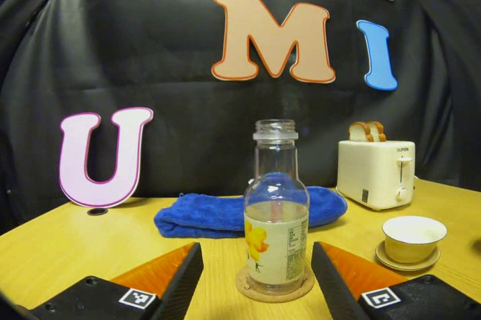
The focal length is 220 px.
3D dist the bottle at (x=275, y=196) to the white teacup at (x=416, y=233) - 20 cm
the bottle at (x=275, y=196) width across - 5 cm
